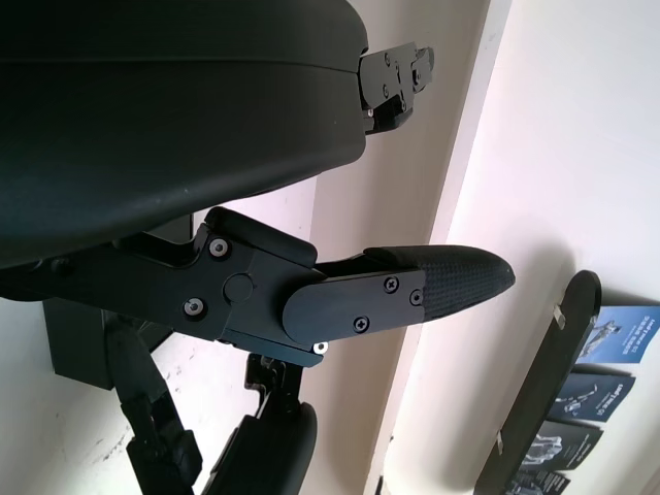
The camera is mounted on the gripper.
### Which one is less deep in the scene, point (32, 371) or point (590, 316)?
point (32, 371)

### Depth comparison between point (586, 53) and point (552, 211): which is farther?
point (552, 211)

### Checking: how far is point (533, 42) from my camera right now? (in cm) Just the number.
48.7

### How much is the distance from point (586, 53) to point (552, 211)? (in cm) Just the number.
20.1

### How far is point (493, 205) away from point (590, 316)? (in cm) Just the number.
19.6

